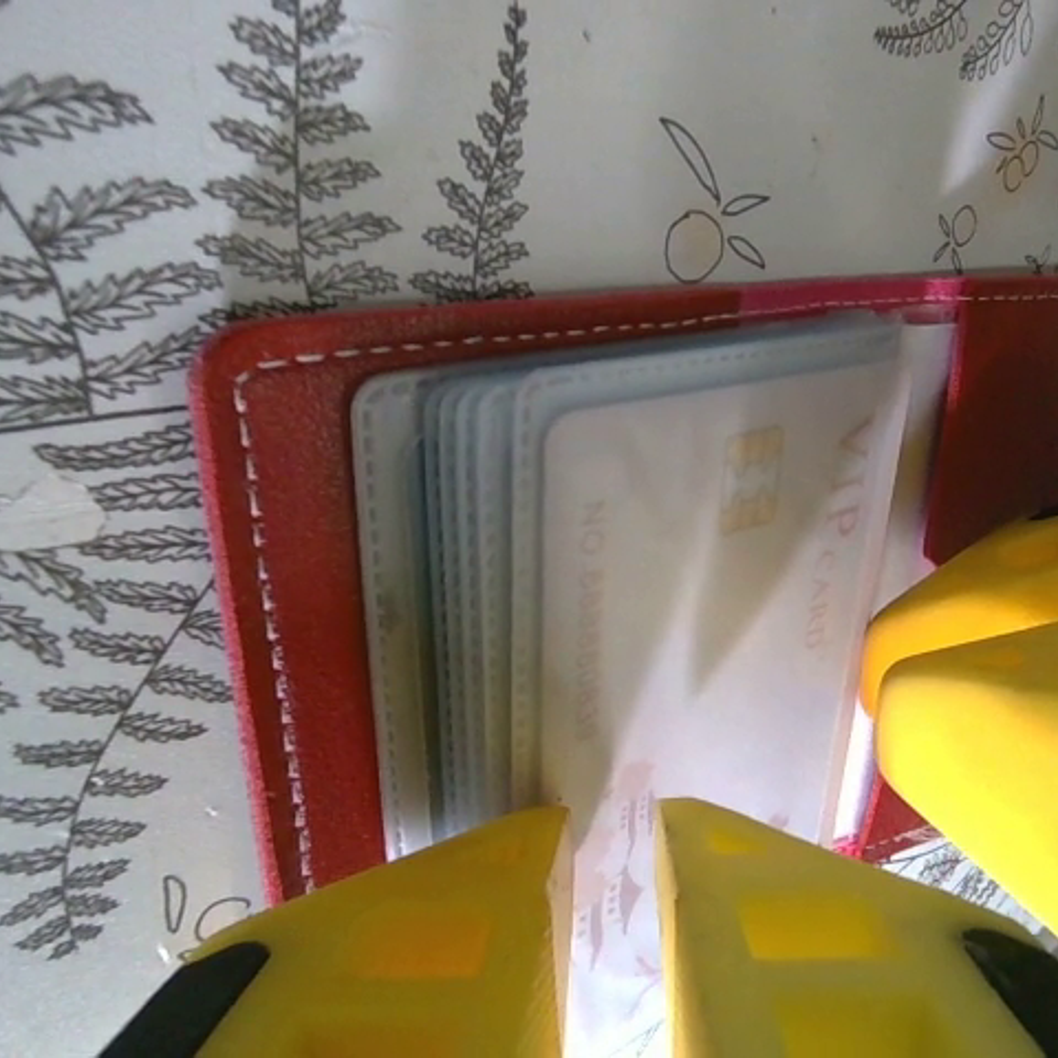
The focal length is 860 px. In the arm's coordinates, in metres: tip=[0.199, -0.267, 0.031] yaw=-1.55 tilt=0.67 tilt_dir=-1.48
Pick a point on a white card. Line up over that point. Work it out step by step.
White card: pixel (713, 596)
Spot straight below the gripper: (588, 820)
Error right in the image ≈ 0.018 m
Error up in the image ≈ 0.024 m
Image right, in the arm's axes = (cos(yaw), sin(yaw)) = (cos(-1.55), sin(-1.55)) = (0.021, -1.000)
Image up, in the arm's axes = (-sin(yaw), cos(yaw)) = (1.000, 0.021)
Move = error right × image right + error up × image up = 0.018 × (0.021, -1.000) + 0.024 × (1.000, 0.021) = (0.024, -0.017) m
Target = tip + move = (0.199, -0.267) + (0.024, -0.017) = (0.223, -0.284) m
Distance to move = √(0.024² + (-0.017)²) = 0.029 m
Lined up to begin with (within 0.02 m)? 0.029 ≥ 0.02, so no
